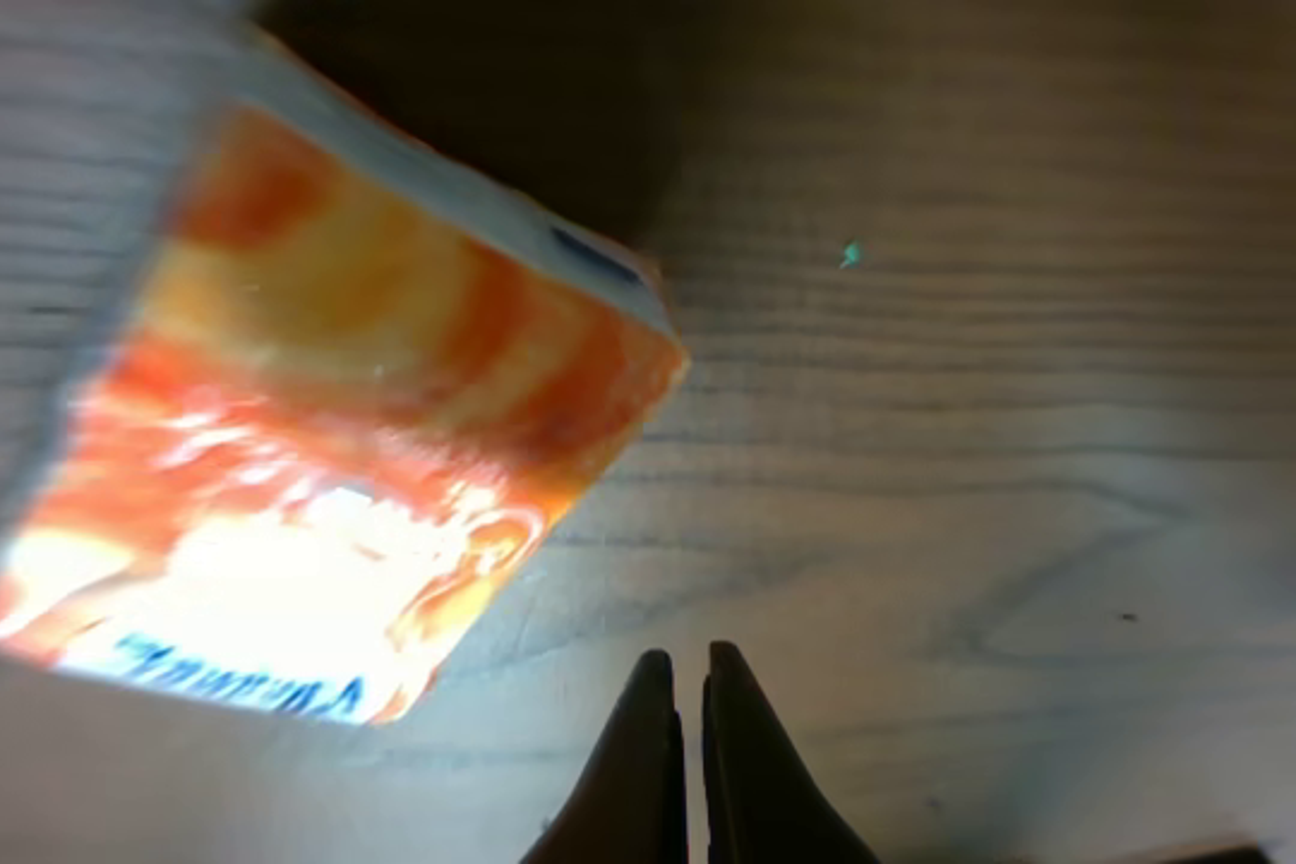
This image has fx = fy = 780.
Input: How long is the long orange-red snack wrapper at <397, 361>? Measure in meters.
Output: It comes to about 0.073 m.
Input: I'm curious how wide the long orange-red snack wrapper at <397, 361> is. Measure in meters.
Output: Around 0.048 m, I'd say.
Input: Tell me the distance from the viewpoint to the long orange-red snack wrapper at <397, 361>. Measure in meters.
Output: 0.079 m.
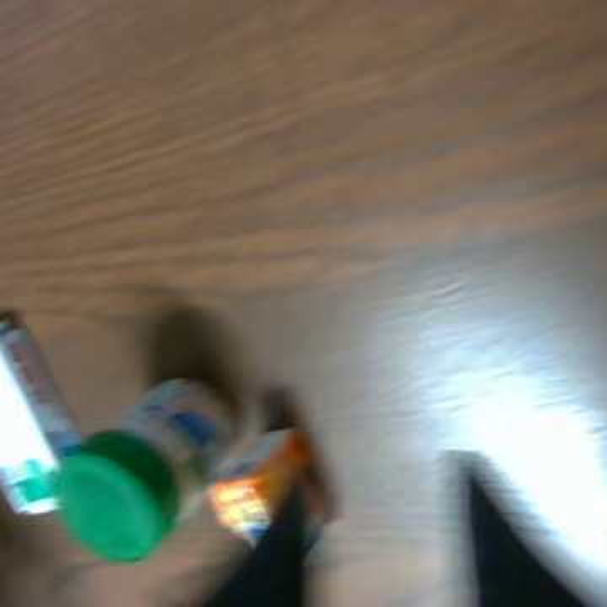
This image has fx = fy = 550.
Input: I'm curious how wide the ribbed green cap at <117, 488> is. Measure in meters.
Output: Around 0.059 m, I'd say.
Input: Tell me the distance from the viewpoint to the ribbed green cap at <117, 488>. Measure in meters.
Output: 0.264 m.
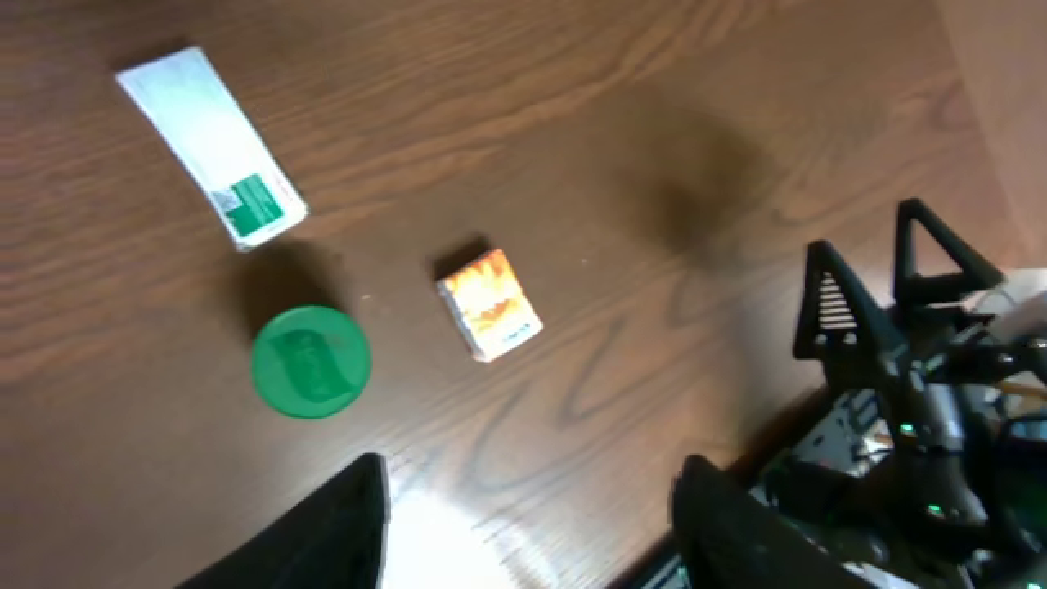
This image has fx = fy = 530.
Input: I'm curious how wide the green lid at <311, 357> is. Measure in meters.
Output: Around 0.063 m, I'd say.
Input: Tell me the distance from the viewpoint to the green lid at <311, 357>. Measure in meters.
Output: 0.302 m.
